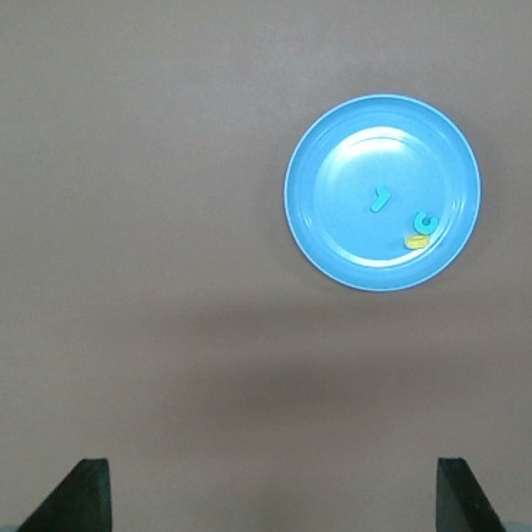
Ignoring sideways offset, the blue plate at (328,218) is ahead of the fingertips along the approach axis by 42 centimeters.
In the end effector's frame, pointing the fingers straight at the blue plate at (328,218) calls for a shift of 3 centimeters to the right and 7 centimeters up.
